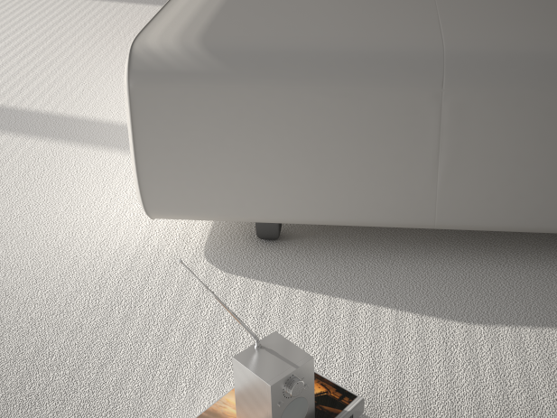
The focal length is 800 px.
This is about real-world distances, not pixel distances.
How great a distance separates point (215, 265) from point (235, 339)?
272 millimetres

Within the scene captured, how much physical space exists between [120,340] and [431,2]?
1.07 meters

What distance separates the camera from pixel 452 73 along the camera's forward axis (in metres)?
1.62

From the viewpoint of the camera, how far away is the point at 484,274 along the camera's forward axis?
5.96ft

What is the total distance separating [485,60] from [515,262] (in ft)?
1.66

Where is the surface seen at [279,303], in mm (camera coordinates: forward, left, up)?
(1751, -2, -203)

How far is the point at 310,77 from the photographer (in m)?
1.65

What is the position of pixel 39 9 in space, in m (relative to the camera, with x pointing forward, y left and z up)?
(3.85, 1.17, 0.98)

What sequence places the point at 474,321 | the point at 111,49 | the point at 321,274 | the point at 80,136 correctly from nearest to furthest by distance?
the point at 474,321 → the point at 321,274 → the point at 80,136 → the point at 111,49

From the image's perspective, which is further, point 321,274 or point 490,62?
point 321,274

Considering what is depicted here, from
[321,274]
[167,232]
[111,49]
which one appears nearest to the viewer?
[321,274]

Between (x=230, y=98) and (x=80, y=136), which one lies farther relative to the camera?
(x=80, y=136)

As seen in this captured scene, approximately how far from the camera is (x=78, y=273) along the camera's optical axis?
6.16ft

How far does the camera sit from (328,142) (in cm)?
172

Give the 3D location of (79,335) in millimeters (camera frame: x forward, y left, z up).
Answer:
(1683, 409, -259)

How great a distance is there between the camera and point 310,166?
1.75 m

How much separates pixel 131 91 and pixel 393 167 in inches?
23.2

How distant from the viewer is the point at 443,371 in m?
1.55

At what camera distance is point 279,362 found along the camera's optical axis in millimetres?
1249

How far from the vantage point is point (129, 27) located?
3.55 meters

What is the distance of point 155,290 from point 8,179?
75 centimetres

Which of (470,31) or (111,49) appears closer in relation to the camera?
(470,31)

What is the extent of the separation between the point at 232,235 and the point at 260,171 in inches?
11.1
